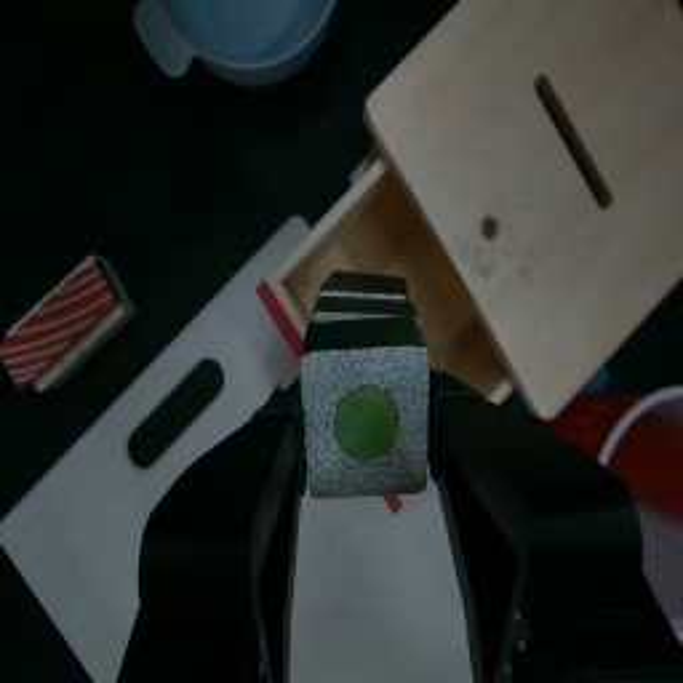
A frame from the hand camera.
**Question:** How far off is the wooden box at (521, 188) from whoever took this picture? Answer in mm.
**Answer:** 215 millimeters

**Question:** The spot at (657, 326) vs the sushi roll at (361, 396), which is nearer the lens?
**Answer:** the sushi roll at (361, 396)

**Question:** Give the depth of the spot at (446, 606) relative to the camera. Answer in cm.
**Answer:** 32.5 centimeters

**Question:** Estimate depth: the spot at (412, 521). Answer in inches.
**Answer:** 12.7 inches

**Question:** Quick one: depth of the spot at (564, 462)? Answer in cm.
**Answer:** 8.1 centimeters

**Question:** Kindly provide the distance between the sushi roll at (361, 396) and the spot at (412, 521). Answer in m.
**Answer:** 0.232 meters

